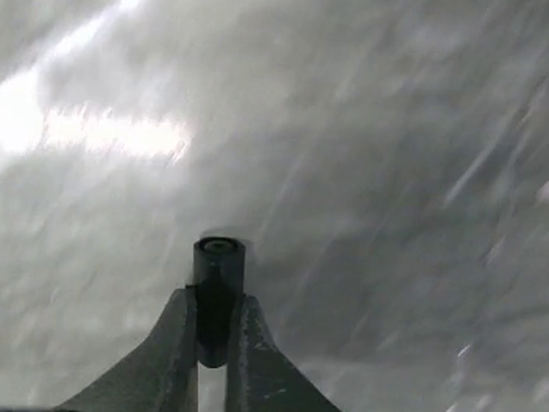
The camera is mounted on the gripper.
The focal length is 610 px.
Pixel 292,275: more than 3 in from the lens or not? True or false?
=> True
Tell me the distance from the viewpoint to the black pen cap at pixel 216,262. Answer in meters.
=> 0.142 m
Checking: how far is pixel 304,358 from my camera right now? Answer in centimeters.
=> 15.9 cm
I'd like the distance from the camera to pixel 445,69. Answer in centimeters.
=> 12.9 cm
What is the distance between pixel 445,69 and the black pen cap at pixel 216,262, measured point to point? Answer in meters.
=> 0.065 m
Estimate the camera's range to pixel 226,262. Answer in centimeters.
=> 14.3 cm
